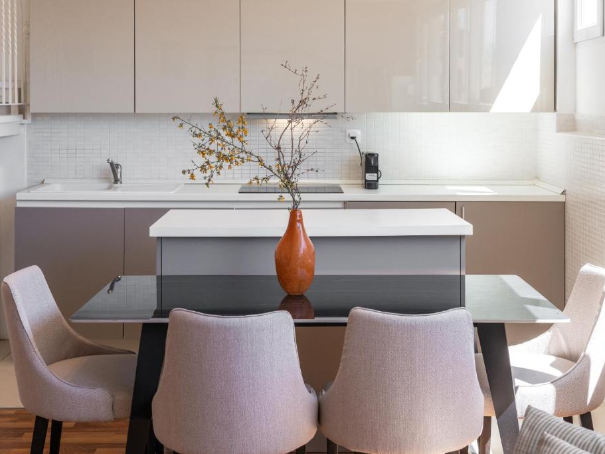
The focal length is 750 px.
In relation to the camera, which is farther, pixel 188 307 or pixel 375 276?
pixel 375 276

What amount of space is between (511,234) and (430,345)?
8.66 feet

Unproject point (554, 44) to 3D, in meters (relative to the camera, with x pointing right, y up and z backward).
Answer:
(1.57, 1.14, -4.67)

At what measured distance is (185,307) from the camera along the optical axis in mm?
2453

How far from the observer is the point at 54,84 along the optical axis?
4.77 meters

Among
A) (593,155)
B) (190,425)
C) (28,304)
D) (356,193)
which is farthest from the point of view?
(356,193)

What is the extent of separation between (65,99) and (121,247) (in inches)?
40.1

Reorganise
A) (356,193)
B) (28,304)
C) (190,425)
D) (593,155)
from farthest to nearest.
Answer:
(356,193)
(593,155)
(28,304)
(190,425)

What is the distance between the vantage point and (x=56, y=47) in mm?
4738

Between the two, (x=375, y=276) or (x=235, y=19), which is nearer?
(x=375, y=276)

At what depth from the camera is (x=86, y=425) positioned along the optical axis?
3.58m

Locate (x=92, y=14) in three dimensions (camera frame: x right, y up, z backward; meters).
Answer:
(-1.31, 1.33, -4.71)

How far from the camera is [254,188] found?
485cm

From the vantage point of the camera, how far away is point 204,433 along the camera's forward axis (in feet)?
7.06

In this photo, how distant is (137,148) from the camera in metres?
5.20

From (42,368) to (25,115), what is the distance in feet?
9.80

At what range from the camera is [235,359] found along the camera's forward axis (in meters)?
2.09

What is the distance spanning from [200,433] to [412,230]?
48.5 inches

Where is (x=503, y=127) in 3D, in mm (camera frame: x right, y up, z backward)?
(1383, 680, -5148)

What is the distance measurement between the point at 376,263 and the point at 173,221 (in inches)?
33.5

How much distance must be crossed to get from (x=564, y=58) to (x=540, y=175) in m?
0.82

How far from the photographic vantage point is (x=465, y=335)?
2130mm
